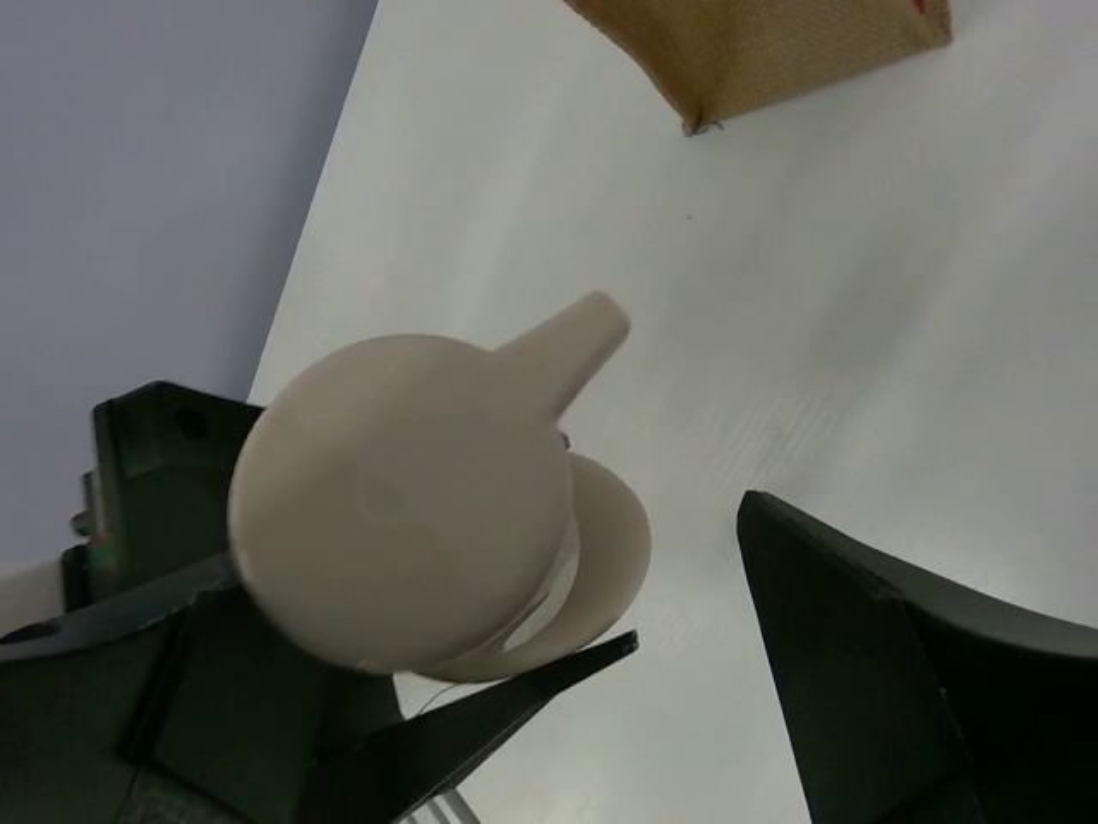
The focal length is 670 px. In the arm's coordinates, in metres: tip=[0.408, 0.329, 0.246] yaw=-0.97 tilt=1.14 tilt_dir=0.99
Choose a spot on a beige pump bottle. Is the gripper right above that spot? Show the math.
Beige pump bottle: at (421, 527)
Where the gripper would land: (851, 503)
Offset right in the picture ≈ 0.030 m, ignoring height (the point only appears left of the landing spot because of the viewpoint)
Offset up in the picture ≈ -0.002 m
Picture right, in the arm's axes = (cos(yaw), sin(yaw)) = (cos(-0.97), sin(-0.97)) = (0.565, -0.825)
Picture up, in the arm's axes = (-sin(yaw), cos(yaw)) = (0.825, 0.565)
Move = offset right × picture right + offset up × picture up = 0.030 × (0.565, -0.825) + (-0.002) × (0.825, 0.565) = (0.015, -0.026) m
Target = tip + move = (0.408, 0.329) + (0.015, -0.026) = (0.423, 0.303) m
Distance to move = √(0.015² + (-0.026)²) = 0.030 m
Lined up (within 0.02 m)? 0.030 ≥ 0.02, so no
